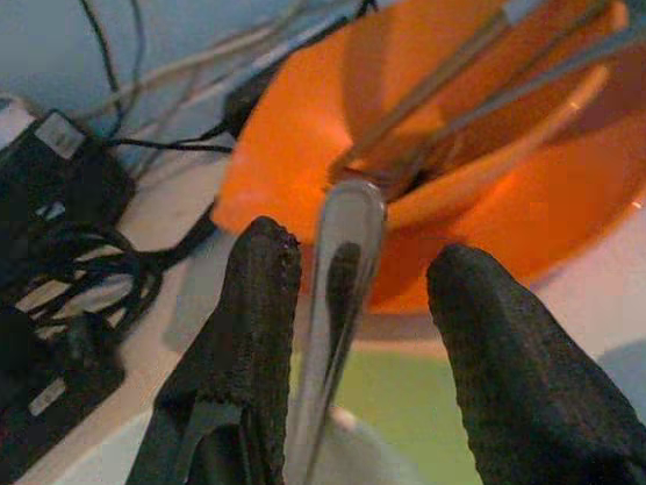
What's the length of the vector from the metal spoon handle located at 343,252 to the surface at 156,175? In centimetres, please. 39.3 centimetres.
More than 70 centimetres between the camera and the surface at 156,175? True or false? False.
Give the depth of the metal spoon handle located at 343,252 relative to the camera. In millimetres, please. 112 millimetres.
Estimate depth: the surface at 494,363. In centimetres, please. 6.8 centimetres.
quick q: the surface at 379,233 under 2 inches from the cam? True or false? False.
